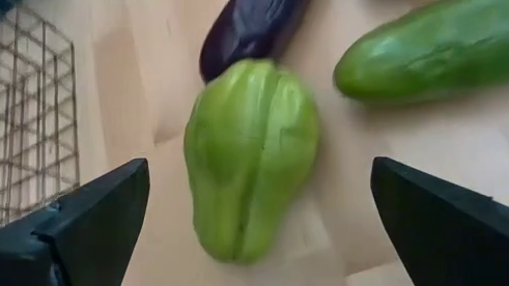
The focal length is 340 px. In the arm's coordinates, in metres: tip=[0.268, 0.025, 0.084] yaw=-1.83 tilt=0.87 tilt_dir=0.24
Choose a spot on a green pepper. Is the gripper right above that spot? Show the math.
Green pepper: at (250, 158)
Spot straight below the gripper: (326, 202)
Gap right in the picture ~ -0.022 m
Gap up in the picture ~ 0.016 m
Picture right, in the arm's axes = (cos(yaw), sin(yaw)) = (cos(-1.83), sin(-1.83)) = (-0.256, -0.967)
Picture up, in the arm's axes = (-sin(yaw), cos(yaw)) = (0.967, -0.256)
Move = gap right * picture right + gap up * picture up = -0.022 * (-0.256, -0.967) + 0.016 * (0.967, -0.256) = (0.021, 0.017) m
Goal = tip + move = (0.268, 0.025) + (0.021, 0.017) = (0.289, 0.042) m
Distance to move = sqrt(0.021**2 + 0.017**2) = 0.027 m
Lined up (within 0.02 m)? 0.027 >= 0.02, so no
